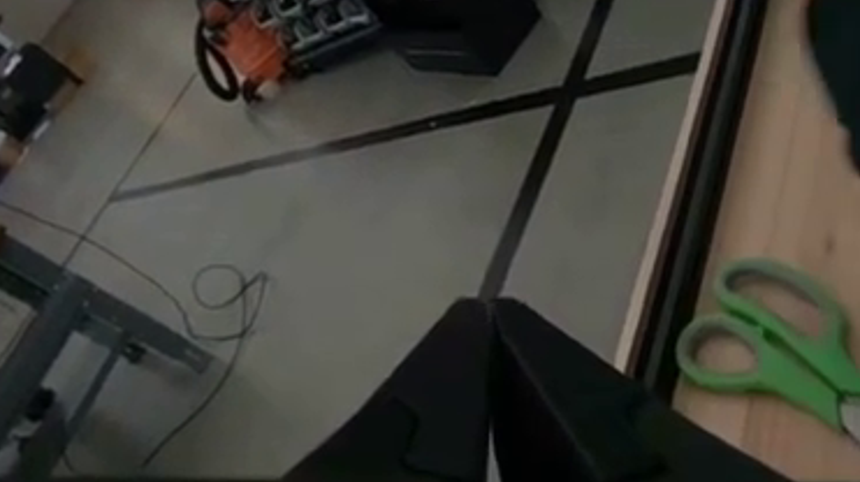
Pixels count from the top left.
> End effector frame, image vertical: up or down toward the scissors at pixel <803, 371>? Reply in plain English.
Going by the hand-eye camera, the hand must shift toward the scissors at pixel <803, 371> down.
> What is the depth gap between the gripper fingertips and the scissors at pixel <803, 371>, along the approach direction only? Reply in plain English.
The approach-axis offset between the TCP and the scissors at pixel <803, 371> is 7.8 inches.
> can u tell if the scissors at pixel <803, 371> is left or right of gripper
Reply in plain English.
The scissors at pixel <803, 371> lies to the gripper's right.
